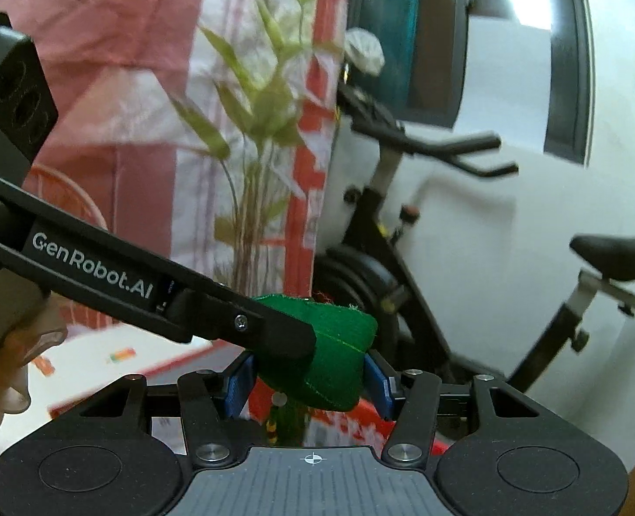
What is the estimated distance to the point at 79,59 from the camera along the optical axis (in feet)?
0.993

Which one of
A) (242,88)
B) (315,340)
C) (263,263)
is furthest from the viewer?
(263,263)

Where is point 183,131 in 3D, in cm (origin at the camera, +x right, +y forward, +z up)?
(-22.2, 48.7, 21.5)

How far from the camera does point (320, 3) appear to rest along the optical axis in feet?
1.918

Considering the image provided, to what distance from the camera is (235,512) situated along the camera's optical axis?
38 millimetres

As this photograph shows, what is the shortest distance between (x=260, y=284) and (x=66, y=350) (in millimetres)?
447

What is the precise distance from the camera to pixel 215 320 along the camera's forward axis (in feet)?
0.333

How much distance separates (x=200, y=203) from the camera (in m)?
0.563

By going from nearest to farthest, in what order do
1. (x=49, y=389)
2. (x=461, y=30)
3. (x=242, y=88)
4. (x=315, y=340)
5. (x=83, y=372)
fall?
(x=315, y=340)
(x=49, y=389)
(x=83, y=372)
(x=242, y=88)
(x=461, y=30)

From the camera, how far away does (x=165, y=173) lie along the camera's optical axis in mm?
488

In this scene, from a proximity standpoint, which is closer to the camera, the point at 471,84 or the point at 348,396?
the point at 348,396

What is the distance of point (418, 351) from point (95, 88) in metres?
0.896

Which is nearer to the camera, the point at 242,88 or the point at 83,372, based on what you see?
the point at 83,372

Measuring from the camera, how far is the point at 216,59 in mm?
478

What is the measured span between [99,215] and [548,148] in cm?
121.6

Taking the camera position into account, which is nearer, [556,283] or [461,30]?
[556,283]

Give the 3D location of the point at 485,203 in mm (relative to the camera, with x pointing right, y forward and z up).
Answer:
(516, 901, 174)

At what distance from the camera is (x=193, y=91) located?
0.470m

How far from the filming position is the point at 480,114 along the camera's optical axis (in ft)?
3.188

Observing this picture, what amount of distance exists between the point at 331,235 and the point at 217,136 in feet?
1.648

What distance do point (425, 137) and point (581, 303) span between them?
723 mm

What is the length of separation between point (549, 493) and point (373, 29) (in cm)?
164.5

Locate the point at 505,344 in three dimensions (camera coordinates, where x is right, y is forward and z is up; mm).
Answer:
(601, 887, -265)
